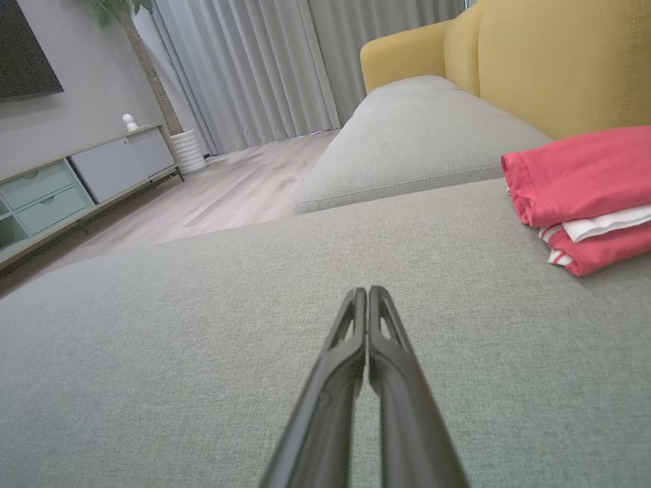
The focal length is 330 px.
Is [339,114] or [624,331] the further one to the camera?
[339,114]

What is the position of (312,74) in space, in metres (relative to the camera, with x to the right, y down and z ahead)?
(-0.122, -1.689, 3.503)

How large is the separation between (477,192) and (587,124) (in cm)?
33.9

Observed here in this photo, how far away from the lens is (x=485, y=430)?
0.488 ft

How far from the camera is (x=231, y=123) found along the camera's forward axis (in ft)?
12.846

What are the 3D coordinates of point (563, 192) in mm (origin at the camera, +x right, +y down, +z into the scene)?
(193, -43, 254)

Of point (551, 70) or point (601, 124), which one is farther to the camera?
point (551, 70)

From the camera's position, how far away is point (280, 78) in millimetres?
3593

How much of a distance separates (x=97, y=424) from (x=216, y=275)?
16.2 centimetres

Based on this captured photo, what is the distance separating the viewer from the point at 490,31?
1.148m

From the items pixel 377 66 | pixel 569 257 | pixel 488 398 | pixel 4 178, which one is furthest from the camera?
pixel 377 66

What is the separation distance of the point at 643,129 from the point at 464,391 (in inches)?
11.82

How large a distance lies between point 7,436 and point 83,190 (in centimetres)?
239.7

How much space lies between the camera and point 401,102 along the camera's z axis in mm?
1341

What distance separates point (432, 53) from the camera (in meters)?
2.438

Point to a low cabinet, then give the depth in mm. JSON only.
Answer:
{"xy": [32, 197], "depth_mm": 1967}

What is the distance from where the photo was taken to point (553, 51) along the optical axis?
2.096 ft

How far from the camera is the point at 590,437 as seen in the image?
5.16 inches
